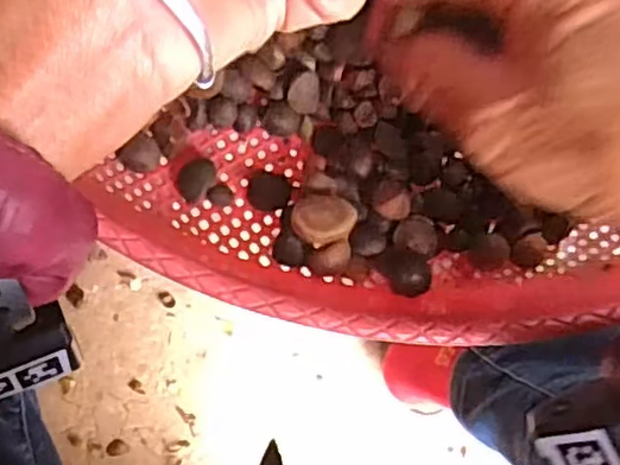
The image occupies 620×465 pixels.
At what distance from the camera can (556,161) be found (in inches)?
9.12

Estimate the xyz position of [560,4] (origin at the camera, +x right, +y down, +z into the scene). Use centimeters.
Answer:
(6.8, -6.3, 22.8)

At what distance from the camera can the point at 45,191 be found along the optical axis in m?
0.18

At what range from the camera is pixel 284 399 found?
697 millimetres

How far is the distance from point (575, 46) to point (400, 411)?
1.723ft

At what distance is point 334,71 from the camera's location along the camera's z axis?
0.32 metres

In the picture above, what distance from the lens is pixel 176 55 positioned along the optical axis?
0.21 m

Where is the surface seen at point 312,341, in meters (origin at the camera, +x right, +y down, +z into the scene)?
(0.000, 0.101, 0.698)

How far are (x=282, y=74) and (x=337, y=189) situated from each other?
0.05 meters

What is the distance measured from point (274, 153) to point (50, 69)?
0.490ft

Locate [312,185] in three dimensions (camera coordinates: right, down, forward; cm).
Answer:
(0.0, -1.9, 31.5)

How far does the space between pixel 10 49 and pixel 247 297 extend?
0.12 metres

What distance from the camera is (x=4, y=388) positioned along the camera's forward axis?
239 millimetres

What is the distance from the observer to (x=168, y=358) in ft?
2.19

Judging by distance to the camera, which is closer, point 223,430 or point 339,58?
point 339,58

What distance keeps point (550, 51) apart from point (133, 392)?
0.52 metres

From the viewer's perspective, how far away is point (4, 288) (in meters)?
0.19

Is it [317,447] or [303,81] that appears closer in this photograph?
[303,81]

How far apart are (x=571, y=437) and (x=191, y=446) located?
18.48 inches

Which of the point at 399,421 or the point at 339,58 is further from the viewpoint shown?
the point at 399,421

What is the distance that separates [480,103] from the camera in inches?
9.50
